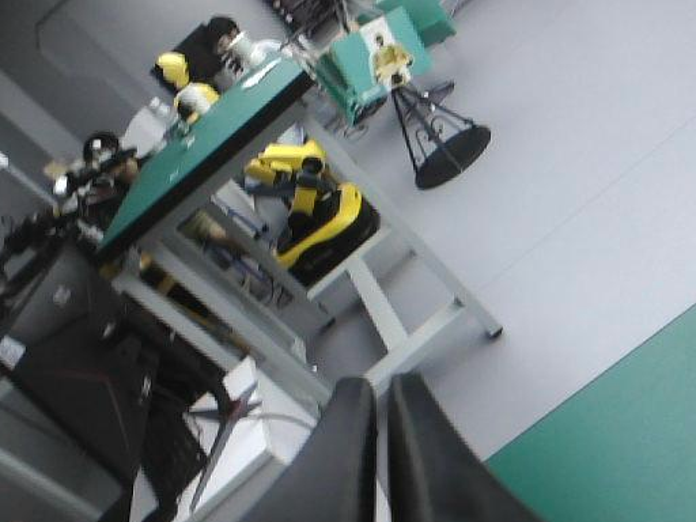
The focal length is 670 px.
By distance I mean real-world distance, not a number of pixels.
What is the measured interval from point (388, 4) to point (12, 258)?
189.9 cm

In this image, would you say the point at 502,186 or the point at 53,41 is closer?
the point at 502,186

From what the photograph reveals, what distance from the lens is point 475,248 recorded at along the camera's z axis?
2368mm

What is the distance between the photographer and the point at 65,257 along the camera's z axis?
151.8 cm

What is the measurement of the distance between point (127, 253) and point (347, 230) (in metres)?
1.313

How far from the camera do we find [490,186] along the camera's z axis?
2.635m

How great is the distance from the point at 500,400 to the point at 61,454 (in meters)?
1.481

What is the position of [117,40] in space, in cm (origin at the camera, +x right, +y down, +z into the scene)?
(-158.8, -153.1, 472.2)

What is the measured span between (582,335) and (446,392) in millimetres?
423

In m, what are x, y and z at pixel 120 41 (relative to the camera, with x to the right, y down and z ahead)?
(-1.571, -1.524, 4.728)

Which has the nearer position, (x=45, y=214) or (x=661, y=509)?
(x=661, y=509)

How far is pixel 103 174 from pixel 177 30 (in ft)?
9.510

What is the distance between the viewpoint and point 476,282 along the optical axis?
2196 millimetres

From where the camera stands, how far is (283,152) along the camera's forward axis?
2997mm

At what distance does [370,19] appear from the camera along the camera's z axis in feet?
9.603

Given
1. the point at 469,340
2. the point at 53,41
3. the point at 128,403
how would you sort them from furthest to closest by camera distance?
1. the point at 53,41
2. the point at 469,340
3. the point at 128,403

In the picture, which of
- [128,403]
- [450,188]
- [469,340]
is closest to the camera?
[128,403]

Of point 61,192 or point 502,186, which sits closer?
point 61,192

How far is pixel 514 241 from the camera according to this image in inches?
87.30

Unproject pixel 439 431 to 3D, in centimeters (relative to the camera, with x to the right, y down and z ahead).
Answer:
(1.3, 2.4, 9.4)

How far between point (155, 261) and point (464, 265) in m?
1.067

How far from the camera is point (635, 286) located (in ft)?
5.434

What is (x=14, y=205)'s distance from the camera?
3.392 metres
